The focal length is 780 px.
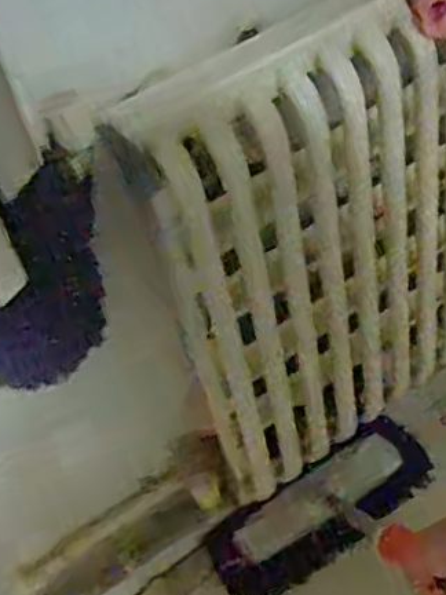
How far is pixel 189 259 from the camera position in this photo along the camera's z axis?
0.853 m

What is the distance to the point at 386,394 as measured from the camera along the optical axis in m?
1.174

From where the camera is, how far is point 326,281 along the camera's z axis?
0.997 m

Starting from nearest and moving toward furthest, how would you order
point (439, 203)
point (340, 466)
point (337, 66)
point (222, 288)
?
point (337, 66) → point (222, 288) → point (439, 203) → point (340, 466)

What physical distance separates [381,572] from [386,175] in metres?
0.623

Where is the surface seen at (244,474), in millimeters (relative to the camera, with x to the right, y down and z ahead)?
(30, 243, 1089)

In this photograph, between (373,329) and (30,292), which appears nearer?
(30,292)

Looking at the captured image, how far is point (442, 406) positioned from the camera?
1.367 m

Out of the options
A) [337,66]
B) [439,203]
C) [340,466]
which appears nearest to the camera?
[337,66]

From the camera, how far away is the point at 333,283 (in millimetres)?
1007

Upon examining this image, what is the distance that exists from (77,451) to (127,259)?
32.6 centimetres

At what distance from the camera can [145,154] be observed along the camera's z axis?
0.719 metres

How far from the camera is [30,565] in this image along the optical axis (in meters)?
1.039

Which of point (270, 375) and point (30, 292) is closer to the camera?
point (30, 292)

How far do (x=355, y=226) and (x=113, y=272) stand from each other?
0.333m

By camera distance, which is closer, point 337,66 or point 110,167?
point 110,167

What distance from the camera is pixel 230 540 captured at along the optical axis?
1.239 meters

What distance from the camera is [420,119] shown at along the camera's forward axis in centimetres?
92.4

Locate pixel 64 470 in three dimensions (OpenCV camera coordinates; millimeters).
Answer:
(-201, 219, 1014)

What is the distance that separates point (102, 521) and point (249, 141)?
1.880ft

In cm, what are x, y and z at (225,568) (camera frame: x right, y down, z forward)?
(0.4, 41.4, 122.1)

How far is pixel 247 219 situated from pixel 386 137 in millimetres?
201

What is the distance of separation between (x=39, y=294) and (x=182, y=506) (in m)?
0.494
